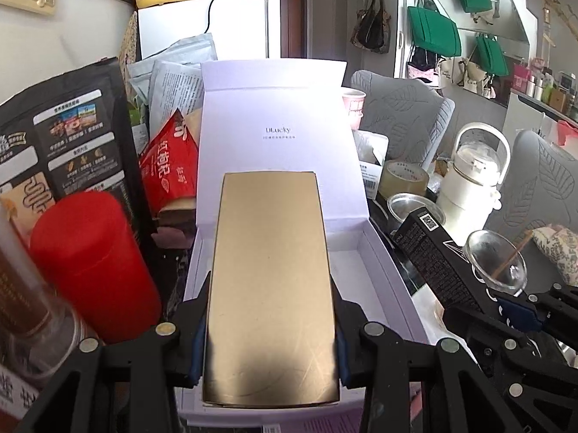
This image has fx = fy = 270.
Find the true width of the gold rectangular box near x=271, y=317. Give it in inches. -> 1.7
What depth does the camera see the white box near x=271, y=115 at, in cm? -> 37.4
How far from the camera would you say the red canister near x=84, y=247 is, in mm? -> 171
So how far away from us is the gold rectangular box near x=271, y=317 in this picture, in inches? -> 3.3
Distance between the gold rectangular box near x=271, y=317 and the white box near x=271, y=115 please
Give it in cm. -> 33.9
